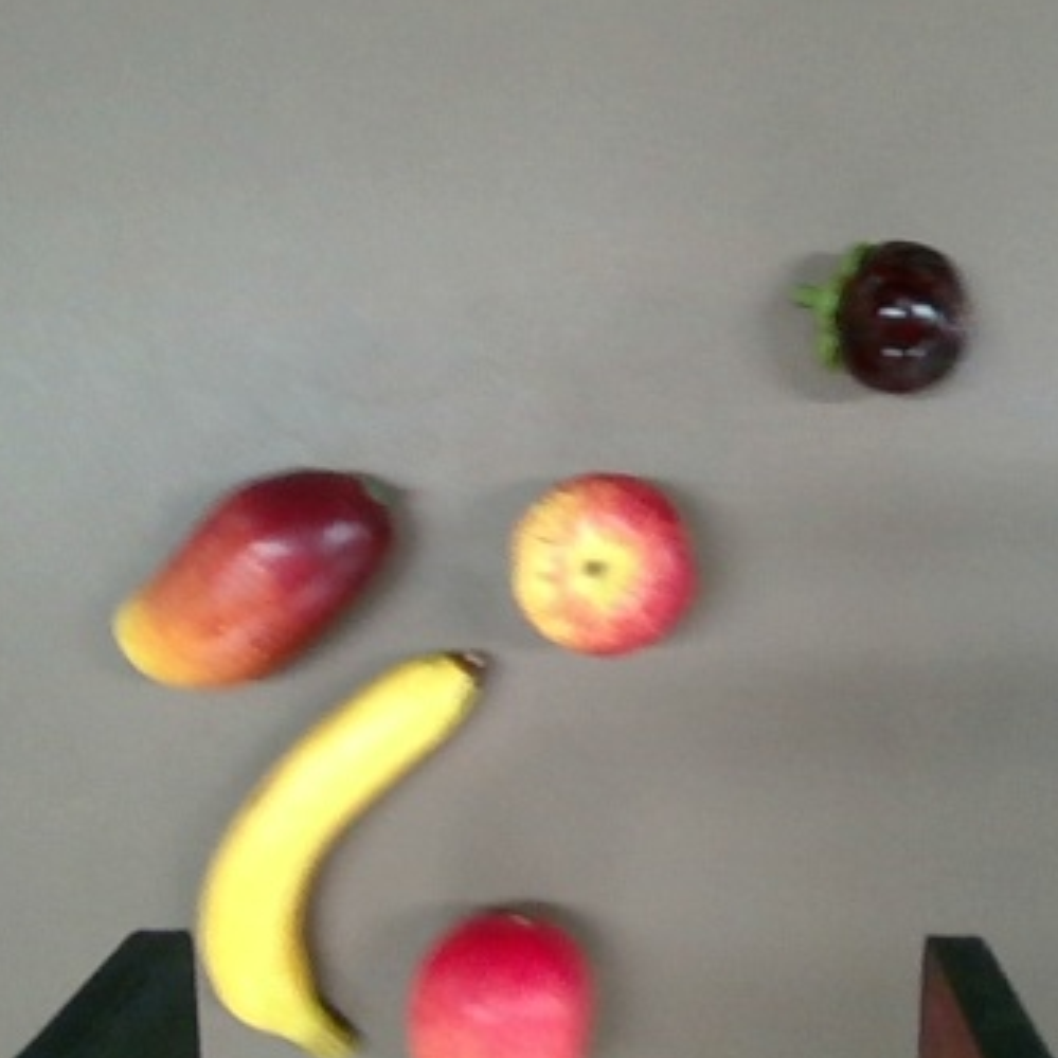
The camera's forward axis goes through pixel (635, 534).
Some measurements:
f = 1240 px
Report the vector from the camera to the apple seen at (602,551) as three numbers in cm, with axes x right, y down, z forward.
(-1.3, 0.6, 47.6)
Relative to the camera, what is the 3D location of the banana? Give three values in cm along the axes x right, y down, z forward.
(-9.6, 7.4, 51.0)
